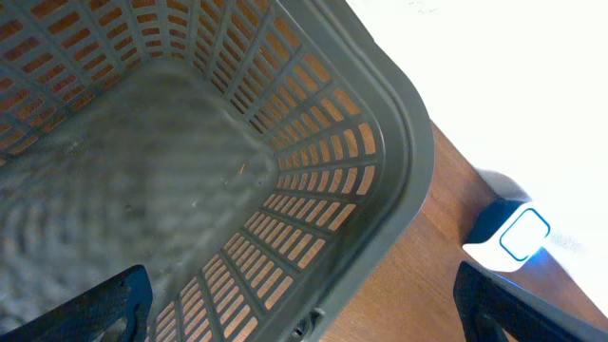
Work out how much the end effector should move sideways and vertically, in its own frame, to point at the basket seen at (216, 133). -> 0.121 meters left and 0.065 meters down
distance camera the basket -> 0.418 meters
